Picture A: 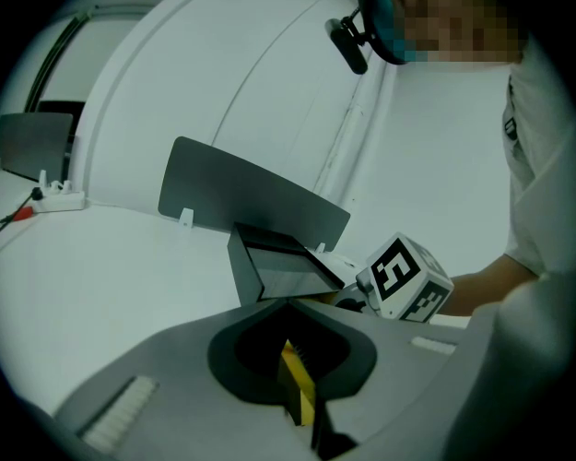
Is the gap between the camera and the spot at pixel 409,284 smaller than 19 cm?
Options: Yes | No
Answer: Yes
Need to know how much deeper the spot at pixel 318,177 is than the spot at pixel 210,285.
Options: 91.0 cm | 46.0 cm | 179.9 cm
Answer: 46.0 cm
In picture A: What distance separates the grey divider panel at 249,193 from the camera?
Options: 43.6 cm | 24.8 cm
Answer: 43.6 cm
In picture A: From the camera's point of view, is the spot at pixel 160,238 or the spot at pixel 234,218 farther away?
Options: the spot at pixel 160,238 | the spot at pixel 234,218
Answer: the spot at pixel 234,218
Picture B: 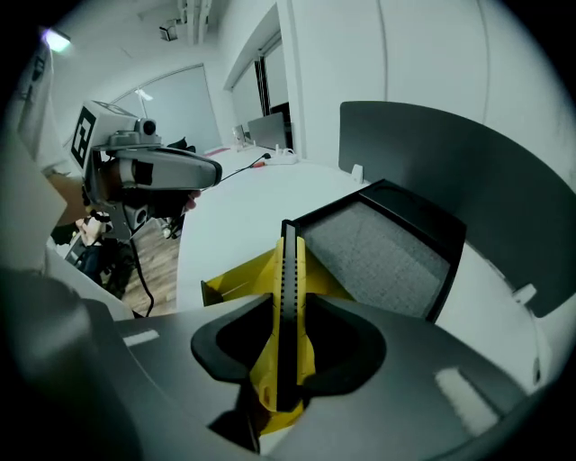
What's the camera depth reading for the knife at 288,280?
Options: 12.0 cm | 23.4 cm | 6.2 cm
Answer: 12.0 cm
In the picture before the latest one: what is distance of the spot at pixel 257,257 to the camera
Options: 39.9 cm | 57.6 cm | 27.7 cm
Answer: 27.7 cm
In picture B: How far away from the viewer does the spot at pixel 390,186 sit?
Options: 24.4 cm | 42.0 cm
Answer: 24.4 cm
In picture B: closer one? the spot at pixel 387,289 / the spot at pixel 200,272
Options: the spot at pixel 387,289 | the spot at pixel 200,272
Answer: the spot at pixel 387,289
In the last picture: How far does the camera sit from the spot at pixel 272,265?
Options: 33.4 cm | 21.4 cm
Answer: 21.4 cm
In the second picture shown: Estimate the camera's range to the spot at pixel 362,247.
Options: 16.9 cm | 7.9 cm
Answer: 16.9 cm
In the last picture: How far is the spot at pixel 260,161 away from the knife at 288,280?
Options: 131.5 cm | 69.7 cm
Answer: 69.7 cm
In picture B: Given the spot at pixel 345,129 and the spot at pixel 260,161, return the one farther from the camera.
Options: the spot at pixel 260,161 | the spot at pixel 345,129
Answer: the spot at pixel 260,161
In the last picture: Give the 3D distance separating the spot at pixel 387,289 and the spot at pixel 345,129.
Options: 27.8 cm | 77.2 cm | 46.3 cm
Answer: 46.3 cm
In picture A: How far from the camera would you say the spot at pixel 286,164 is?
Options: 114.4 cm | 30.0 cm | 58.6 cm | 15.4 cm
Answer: 58.6 cm
